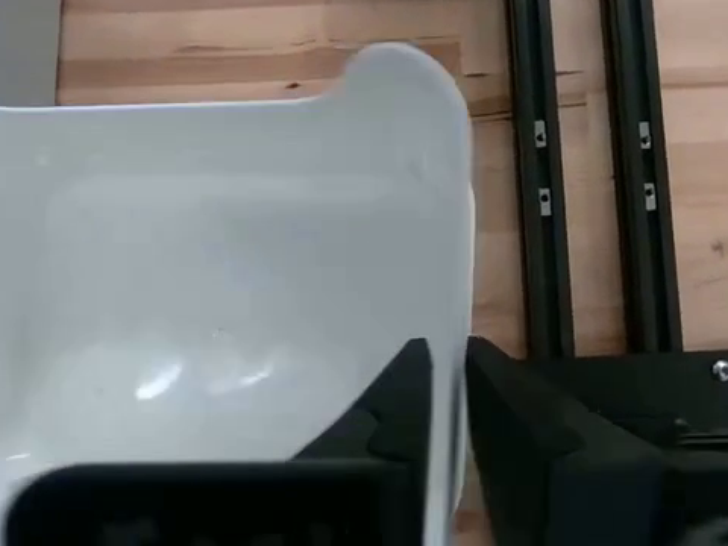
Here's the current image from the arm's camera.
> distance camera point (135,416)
24 cm
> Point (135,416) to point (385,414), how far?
21 cm
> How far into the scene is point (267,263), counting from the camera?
23 cm
